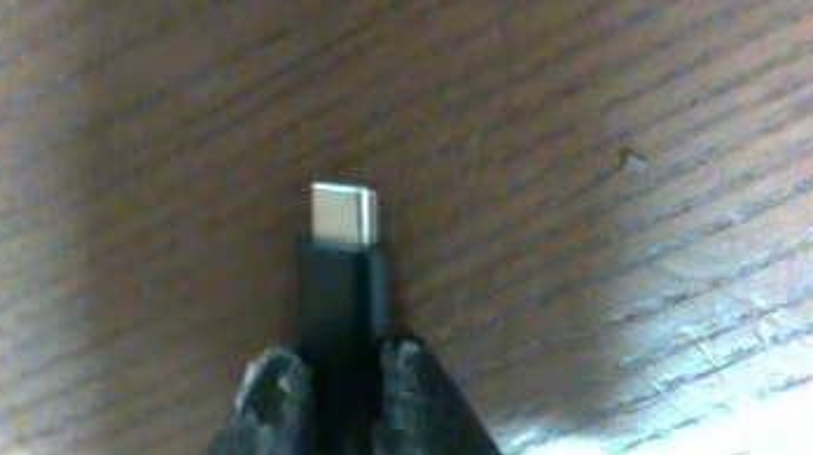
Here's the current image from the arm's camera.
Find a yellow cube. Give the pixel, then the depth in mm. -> This image doesn't seem to have a yellow cube in it.
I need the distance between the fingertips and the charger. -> About 20 mm.
